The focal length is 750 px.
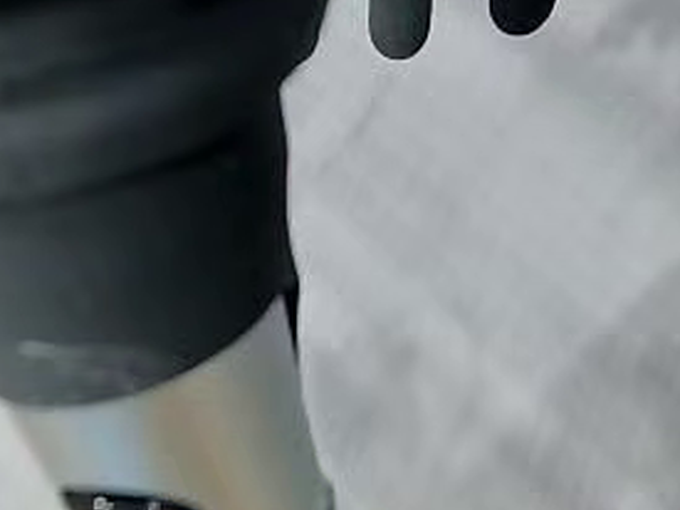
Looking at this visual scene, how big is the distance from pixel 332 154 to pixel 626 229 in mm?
208

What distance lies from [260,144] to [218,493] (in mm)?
44

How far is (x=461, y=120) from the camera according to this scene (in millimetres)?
508

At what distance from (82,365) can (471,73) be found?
0.460 m

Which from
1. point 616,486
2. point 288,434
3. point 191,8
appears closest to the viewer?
point 191,8

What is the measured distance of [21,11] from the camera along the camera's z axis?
56 mm

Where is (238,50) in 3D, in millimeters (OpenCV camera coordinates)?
(-9, -18, 64)

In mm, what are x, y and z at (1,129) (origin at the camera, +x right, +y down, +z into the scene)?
(-27, -10, 61)

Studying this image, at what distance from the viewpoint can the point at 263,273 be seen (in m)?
0.081

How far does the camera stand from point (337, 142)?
0.543 meters

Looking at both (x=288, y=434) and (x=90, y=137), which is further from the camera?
(x=288, y=434)

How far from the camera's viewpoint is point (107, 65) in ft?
0.197

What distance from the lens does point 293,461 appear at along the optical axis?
98mm

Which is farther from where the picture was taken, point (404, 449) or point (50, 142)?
point (404, 449)

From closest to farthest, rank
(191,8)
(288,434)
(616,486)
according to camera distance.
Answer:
(191,8) → (288,434) → (616,486)

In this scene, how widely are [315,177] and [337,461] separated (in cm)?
20.9

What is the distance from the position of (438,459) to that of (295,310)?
47.0 centimetres

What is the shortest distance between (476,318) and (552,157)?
0.395ft

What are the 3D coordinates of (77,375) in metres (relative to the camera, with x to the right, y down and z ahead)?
(-0.027, 0.012, 0.079)

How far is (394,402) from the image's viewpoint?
21.55 inches

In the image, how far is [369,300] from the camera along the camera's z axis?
547 mm

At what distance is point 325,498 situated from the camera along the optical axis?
0.108 meters

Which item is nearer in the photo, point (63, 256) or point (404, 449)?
point (63, 256)
